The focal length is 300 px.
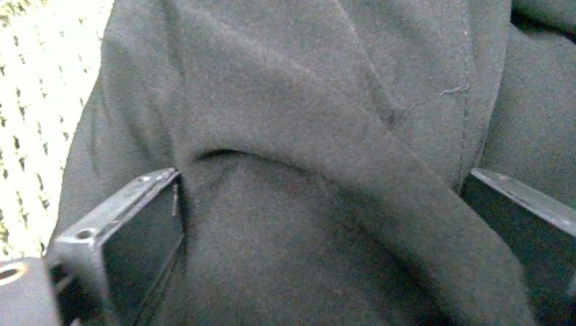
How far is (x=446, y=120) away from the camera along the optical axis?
0.103 meters

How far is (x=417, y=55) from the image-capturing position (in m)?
0.108

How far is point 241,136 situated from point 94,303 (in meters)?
0.057

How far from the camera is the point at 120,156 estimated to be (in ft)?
0.400

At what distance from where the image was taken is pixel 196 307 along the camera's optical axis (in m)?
0.090

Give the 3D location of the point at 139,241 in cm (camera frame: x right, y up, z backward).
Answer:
(-3.8, -2.0, -7.5)

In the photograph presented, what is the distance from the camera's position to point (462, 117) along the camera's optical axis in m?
0.103

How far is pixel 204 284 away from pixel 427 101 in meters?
0.097

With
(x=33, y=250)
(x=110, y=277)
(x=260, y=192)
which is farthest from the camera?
(x=33, y=250)

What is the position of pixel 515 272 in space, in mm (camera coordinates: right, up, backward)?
(58, -28, -75)

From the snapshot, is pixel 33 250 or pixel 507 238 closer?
pixel 507 238

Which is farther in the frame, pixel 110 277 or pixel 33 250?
pixel 33 250

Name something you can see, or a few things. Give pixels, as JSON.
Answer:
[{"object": "garment", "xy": [306, 169]}]

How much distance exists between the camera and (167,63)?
119 mm

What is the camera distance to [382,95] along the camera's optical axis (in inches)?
4.02

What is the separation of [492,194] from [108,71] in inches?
6.02

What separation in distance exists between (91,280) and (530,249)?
0.337 ft

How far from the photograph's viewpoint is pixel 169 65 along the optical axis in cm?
11.8
